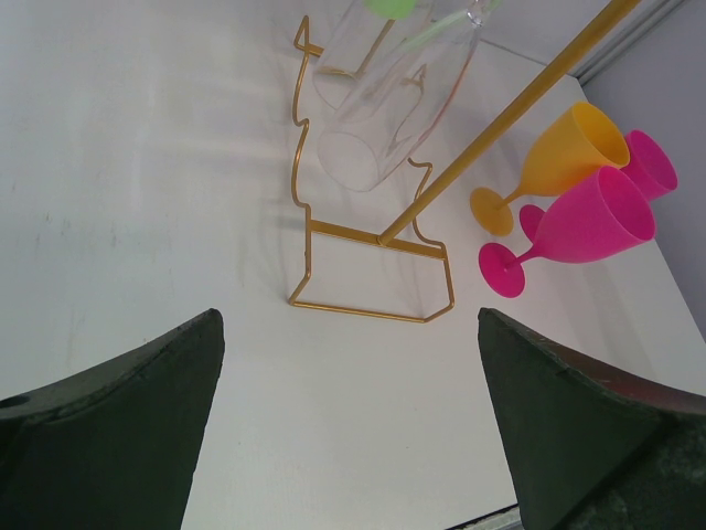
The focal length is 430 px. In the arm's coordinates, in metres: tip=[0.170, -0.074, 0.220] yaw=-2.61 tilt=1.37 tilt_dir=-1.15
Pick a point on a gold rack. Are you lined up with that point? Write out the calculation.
Gold rack: at (571, 55)
Spot straight below the gripper: (224, 407)
Gap right in the picture ≈ 0.109 m
Gap up in the picture ≈ 0.148 m
Picture right, in the arm's axes = (cos(yaw), sin(yaw)) = (cos(-2.61), sin(-2.61)) = (-0.862, -0.507)
Picture up, in the arm's axes = (-sin(yaw), cos(yaw)) = (0.507, -0.862)
Move = gap right × picture right + gap up × picture up = 0.109 × (-0.862, -0.507) + 0.148 × (0.507, -0.862) = (-0.019, -0.183) m
Goal = tip + move = (0.170, -0.074) + (-0.019, -0.183) = (0.151, -0.257) m
Length of the move = √((-0.019)² + (-0.183)²) = 0.184 m
Lined up (within 0.02 m)? 0.184 ≥ 0.02, so no
